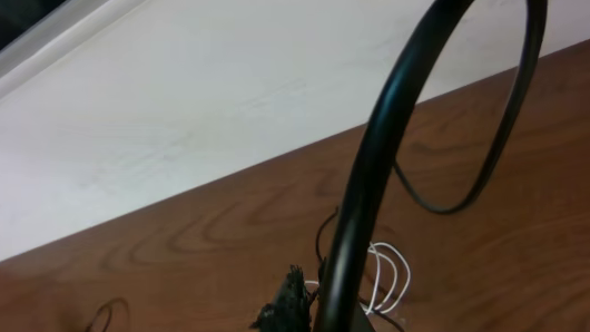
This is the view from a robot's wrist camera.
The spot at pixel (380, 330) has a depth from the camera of 47.3 cm.
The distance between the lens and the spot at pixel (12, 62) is 45.3 cm.
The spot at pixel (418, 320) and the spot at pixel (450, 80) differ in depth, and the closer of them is the spot at pixel (418, 320).
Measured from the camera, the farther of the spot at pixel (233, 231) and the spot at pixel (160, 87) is the spot at pixel (233, 231).
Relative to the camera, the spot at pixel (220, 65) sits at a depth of 46.4 cm.
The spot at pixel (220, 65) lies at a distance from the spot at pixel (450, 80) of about 33.8 cm.
